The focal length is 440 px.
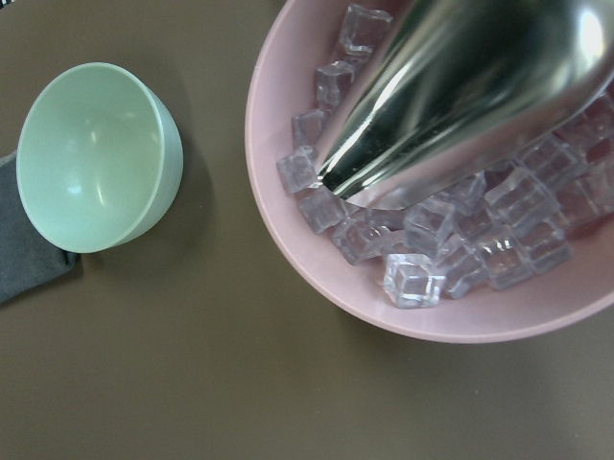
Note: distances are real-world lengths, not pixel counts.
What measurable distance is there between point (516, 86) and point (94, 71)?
0.953ft

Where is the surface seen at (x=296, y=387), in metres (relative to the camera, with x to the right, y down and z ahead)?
(-0.008, 0.114, 0.317)

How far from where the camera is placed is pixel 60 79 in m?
0.334

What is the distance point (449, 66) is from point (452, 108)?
0.017 m

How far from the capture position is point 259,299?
1.077 feet

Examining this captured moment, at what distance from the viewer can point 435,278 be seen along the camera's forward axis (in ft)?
0.750

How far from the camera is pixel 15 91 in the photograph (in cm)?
42.1

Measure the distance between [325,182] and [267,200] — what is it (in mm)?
31

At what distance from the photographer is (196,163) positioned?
351 mm

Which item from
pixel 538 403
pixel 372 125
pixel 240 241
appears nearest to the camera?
pixel 372 125

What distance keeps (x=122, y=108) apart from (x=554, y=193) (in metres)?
0.319

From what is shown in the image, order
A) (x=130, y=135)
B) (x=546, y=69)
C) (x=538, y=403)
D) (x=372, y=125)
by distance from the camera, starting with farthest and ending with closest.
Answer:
(x=130, y=135)
(x=538, y=403)
(x=372, y=125)
(x=546, y=69)

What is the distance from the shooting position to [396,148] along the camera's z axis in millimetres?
201

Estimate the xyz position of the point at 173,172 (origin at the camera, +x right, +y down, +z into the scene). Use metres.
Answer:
(-0.097, -0.040, 0.317)

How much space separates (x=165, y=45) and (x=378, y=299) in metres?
0.279

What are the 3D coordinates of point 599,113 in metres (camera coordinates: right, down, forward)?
(0.134, -0.053, 0.204)

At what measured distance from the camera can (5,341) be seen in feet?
1.357

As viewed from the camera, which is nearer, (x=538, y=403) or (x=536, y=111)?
(x=536, y=111)

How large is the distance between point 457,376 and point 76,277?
0.320m

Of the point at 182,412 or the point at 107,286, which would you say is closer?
the point at 182,412

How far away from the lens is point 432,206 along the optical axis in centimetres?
23.1

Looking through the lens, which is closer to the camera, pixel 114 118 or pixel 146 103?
pixel 146 103

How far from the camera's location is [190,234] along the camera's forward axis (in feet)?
1.149
